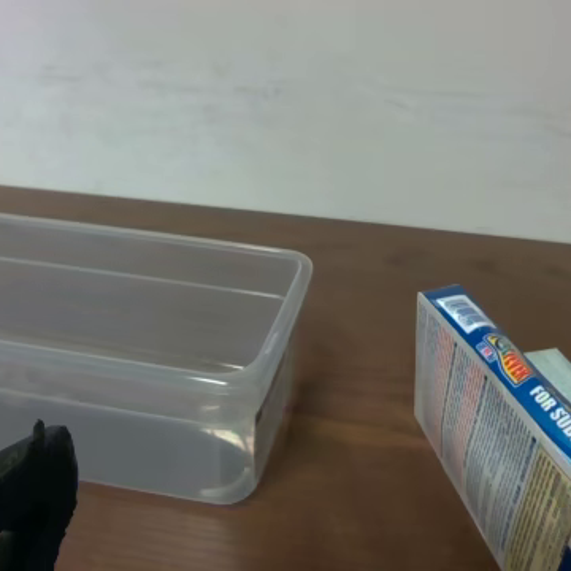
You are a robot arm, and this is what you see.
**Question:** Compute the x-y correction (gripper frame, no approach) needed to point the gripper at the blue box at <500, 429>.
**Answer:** Shift 77 millimeters right and 85 millimeters down.

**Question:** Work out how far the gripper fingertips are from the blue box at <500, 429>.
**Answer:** 161 millimeters in a straight line.

